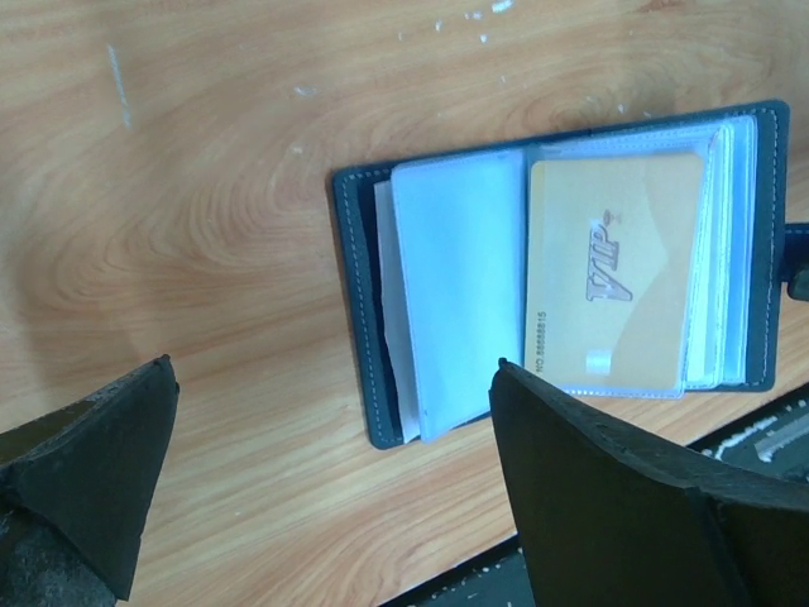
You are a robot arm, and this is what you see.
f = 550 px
Input: Cutting the print down the middle and keeping only the left piece, would you still have most of the card holder @ [751, 315]?
Output: no
Input: In the picture, is moving to the tan-gold credit card @ [613, 205] from the centre a move towards or away from the left edge?
Output: away from
